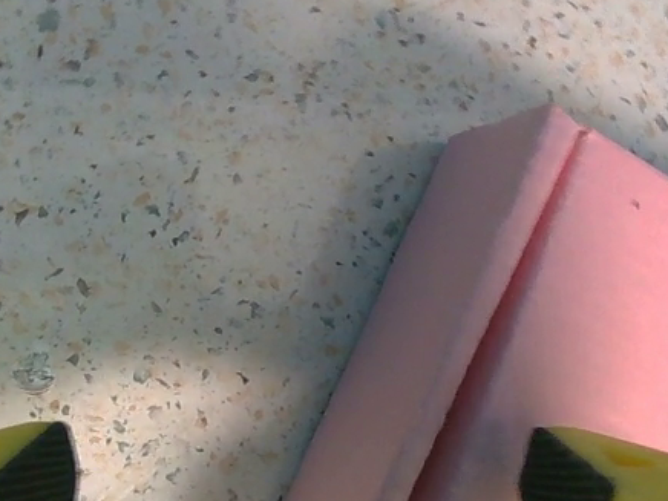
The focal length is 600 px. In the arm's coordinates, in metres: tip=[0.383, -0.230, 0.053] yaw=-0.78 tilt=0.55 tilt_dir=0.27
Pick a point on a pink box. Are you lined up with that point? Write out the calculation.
Pink box: at (631, 325)
Going straight down, the gripper lands at: (245, 391)
Error right in the picture ~ 0.060 m
Error up in the picture ~ 0.019 m
Picture right, in the arm's axes = (cos(yaw), sin(yaw)) = (cos(-0.78), sin(-0.78)) = (0.711, -0.703)
Picture up, in the arm's axes = (-sin(yaw), cos(yaw)) = (0.703, 0.711)
Move = error right * picture right + error up * picture up = 0.060 * (0.711, -0.703) + 0.019 * (0.703, 0.711) = (0.056, -0.029) m
Goal = tip + move = (0.383, -0.230) + (0.056, -0.029) = (0.439, -0.259) m
Length of the move = sqrt(0.056**2 + (-0.029)**2) = 0.063 m
Lined up (within 0.02 m)? 0.063 >= 0.02, so no
